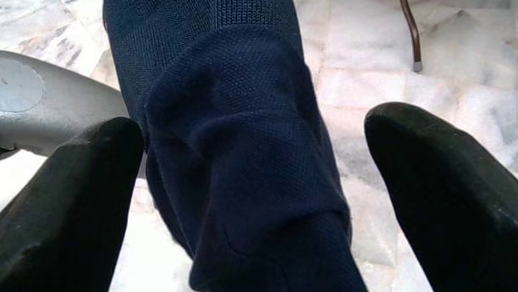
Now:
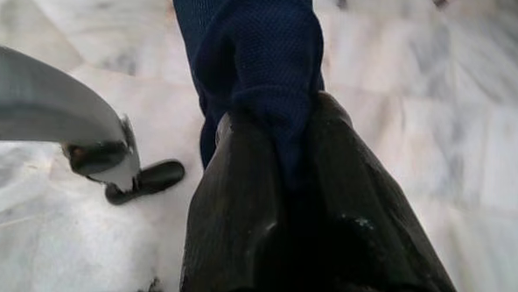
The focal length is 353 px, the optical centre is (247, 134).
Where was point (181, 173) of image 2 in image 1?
hidden
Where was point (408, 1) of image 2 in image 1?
[490, 68]
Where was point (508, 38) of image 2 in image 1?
out of view
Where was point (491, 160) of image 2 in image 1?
out of view
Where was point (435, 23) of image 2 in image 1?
out of view
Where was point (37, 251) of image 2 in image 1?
hidden
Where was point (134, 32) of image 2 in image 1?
hidden
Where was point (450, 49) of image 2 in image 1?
out of view
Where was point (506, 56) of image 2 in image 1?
out of view
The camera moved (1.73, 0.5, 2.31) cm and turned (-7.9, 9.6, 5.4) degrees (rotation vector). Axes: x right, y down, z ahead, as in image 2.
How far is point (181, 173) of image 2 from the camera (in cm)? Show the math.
In image 1: hidden, so can't triangulate
Estimated depth ≈ 80.9 cm
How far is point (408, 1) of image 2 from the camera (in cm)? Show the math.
In image 1: (490, 68)
Lens distortion: small
Without the rotation = (490, 68) rotated by (7.9, -9.6, -5.4) degrees = (410, 6)
Parallax in y = 6 - 1 = 5 px, too small to triangulate
Estimated depth ≈ 101.5 cm
